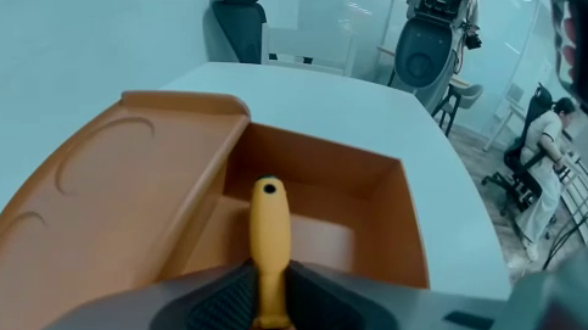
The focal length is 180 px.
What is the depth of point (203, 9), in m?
0.702
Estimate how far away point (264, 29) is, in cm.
59.3
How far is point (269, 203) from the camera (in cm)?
11.5
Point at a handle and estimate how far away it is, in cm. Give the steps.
Position in the image: (269, 212)
Endpoints: (251, 252), (290, 252)
Apparent size = 290 - 251 = 39 px
Physical size ≈ 2.4 cm
Distance = focal length × physical size / apparent size = 180 × 2.4 / 39 = 11.1 cm
